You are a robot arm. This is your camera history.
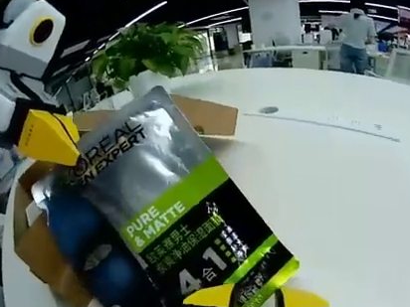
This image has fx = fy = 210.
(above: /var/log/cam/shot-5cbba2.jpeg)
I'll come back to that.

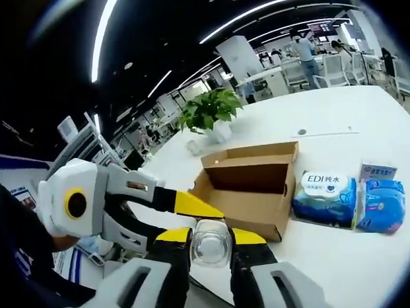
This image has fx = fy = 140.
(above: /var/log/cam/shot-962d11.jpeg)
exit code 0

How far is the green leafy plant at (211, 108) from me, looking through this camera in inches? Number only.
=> 27.5
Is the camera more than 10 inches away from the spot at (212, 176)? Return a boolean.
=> True
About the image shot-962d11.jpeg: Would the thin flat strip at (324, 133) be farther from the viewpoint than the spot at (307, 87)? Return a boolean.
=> False
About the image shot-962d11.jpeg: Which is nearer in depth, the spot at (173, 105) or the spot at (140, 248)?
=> spot at (140, 248)
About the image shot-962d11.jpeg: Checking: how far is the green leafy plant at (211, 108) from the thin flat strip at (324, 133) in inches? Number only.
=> 21.2
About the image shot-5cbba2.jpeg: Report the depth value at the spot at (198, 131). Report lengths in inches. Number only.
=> 9.6
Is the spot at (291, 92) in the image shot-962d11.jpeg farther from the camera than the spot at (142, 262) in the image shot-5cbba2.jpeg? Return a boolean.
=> True
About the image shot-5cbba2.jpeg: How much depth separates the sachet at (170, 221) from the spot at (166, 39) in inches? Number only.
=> 18.1
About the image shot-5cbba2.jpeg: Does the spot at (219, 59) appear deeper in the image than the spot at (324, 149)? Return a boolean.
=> True
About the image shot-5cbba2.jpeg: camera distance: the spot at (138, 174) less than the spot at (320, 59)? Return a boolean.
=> True
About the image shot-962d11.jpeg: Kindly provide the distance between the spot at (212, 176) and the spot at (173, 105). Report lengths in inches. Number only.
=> 237.4
